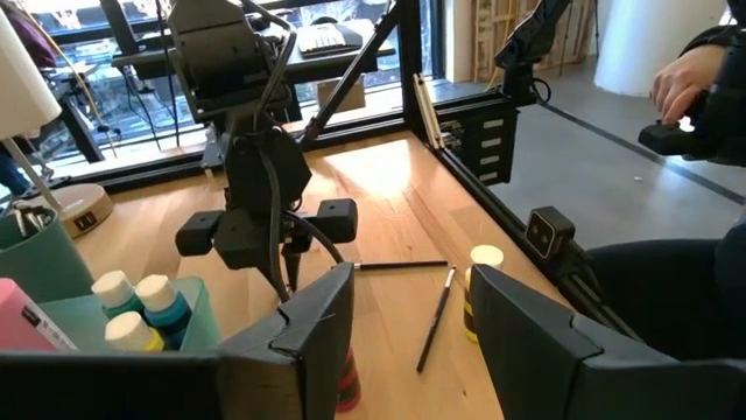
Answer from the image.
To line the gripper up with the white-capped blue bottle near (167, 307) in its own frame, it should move 19.7 cm left and 13.6 cm down.
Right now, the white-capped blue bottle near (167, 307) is 30.4 cm from the gripper tips.
